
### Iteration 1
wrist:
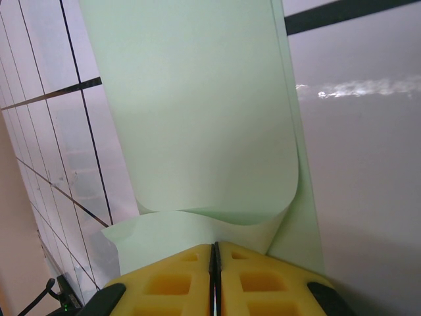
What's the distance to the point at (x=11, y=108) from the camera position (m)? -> 0.407
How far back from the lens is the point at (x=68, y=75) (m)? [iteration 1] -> 0.170

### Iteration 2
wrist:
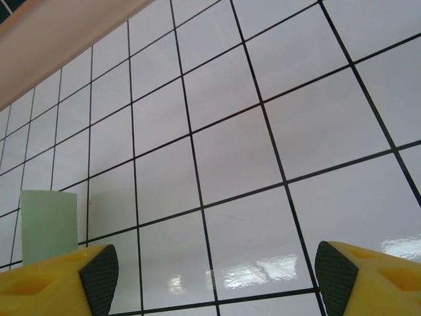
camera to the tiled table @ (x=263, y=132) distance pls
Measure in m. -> 0.294
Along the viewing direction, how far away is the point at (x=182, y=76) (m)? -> 0.384

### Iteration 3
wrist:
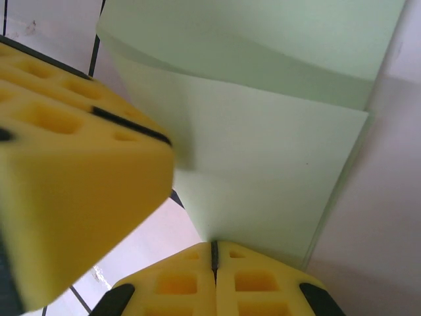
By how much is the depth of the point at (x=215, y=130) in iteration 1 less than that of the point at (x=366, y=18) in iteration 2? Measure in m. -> 0.193
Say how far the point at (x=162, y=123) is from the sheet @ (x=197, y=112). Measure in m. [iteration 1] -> 0.022
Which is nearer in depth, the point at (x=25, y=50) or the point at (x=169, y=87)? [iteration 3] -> point at (x=25, y=50)
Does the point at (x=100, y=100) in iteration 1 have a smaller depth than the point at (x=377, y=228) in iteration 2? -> Yes.
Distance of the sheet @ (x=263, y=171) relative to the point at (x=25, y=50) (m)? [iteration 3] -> 0.079
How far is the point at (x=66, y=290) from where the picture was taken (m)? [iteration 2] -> 0.064
